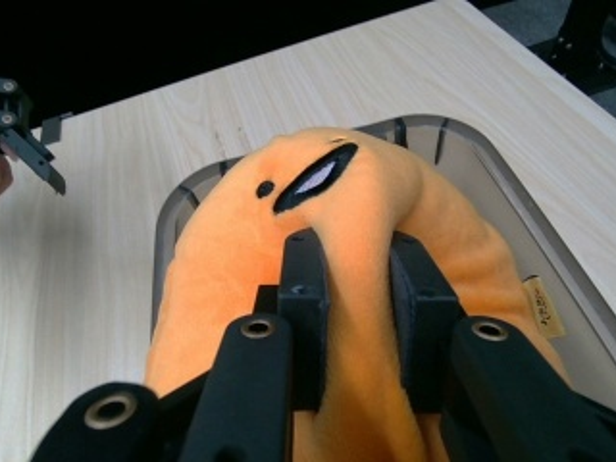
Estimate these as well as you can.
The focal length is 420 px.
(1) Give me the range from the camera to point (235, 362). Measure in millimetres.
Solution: Estimated at 60 mm.
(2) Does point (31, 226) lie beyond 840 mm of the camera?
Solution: no
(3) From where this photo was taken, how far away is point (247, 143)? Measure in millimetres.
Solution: Approximately 416 mm.
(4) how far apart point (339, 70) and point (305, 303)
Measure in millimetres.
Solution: Roughly 438 mm.
